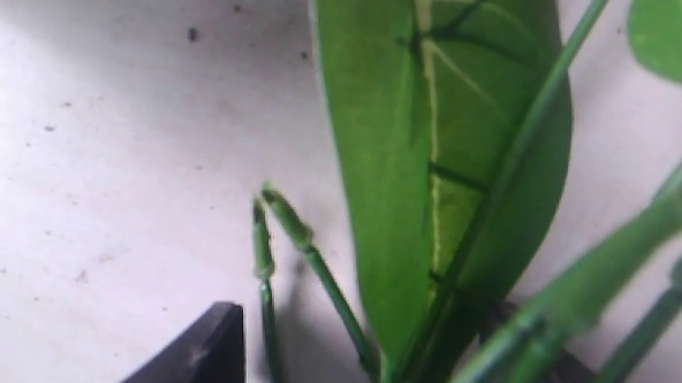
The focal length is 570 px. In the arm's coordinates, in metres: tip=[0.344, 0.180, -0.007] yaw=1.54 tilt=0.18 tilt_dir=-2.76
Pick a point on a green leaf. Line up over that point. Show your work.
Green leaf: at (362, 2)
Spot straight below the gripper: (367, 317)
Offset right in the image ≈ -0.001 m
Offset up in the image ≈ 0.068 m
Image right, in the arm's axes = (cos(yaw), sin(yaw)) = (cos(1.54), sin(1.54)) = (0.031, 1.000)
Image up, in the arm's axes = (-sin(yaw), cos(yaw)) = (-1.000, 0.031)
Move = offset right × image right + offset up × image up = -0.001 × (0.031, 1.000) + 0.068 × (-1.000, 0.031) = (-0.068, 0.001) m
Target = tip + move = (0.344, 0.180) + (-0.068, 0.001) = (0.276, 0.181) m
Length of the move = √((-0.068)² + 0.001²) = 0.068 m
Lined up already (within 0.02 m)? 0.068 ≥ 0.02, so no
